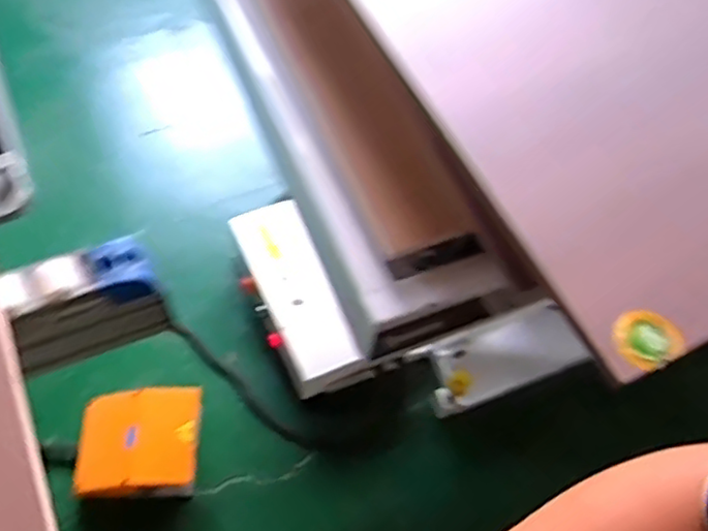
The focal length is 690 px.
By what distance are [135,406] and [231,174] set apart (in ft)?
2.07

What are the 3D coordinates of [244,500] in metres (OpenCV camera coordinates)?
(-0.206, 0.441, 1.298)

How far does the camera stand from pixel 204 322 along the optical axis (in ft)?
4.79

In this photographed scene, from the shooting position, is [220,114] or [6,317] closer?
[6,317]

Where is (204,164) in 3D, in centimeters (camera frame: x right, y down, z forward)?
(-38.8, -26.1, 179.3)

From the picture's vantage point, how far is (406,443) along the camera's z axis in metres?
1.36

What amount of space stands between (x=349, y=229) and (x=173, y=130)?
4.015 feet

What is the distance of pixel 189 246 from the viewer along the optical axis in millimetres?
1570

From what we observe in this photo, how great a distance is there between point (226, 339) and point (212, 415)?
16.0cm

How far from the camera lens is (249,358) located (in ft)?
4.58

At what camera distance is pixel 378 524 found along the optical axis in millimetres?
1316

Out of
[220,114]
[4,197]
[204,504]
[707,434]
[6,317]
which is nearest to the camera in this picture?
[6,317]

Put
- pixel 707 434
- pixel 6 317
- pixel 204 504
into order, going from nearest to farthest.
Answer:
1. pixel 6 317
2. pixel 204 504
3. pixel 707 434

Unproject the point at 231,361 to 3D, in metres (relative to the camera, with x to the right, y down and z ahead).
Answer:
(-0.249, 0.193, 1.399)

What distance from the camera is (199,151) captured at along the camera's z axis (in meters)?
1.81

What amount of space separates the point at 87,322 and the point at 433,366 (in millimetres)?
926

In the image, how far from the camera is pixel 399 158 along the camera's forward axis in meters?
0.88

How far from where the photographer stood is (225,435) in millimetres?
1337

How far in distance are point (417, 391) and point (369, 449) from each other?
149 millimetres

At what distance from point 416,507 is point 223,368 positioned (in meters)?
0.47

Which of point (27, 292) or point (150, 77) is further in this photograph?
point (150, 77)

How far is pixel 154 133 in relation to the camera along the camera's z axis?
1.89m

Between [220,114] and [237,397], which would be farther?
[220,114]
